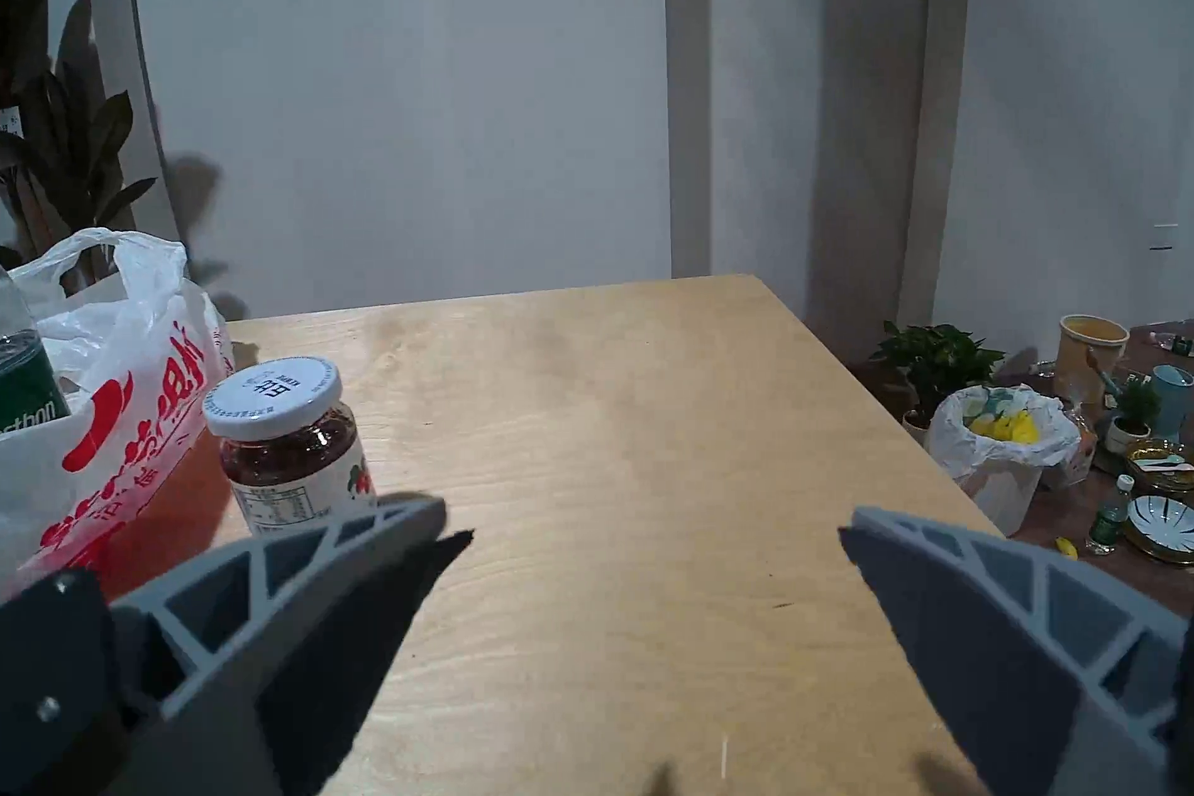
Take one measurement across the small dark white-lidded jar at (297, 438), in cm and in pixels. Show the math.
Real span ≈ 5.6 cm
Opposite edges: (221, 464), (354, 420)
Span in the image = √((354 - 221)² + (464 - 420)²) = 140 px
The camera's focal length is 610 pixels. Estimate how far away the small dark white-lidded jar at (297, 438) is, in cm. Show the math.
Depth = focal length · real span / span in the image = 610 · 5.6 / 140 = 24.4 cm
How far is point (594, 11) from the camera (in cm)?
132.1
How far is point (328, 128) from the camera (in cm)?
147.7
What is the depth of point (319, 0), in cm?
135.6
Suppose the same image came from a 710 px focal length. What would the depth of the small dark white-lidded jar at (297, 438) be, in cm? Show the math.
Depth = focal length · real span / span in the image = 710 · 5.6 / 140 = 28.4 cm
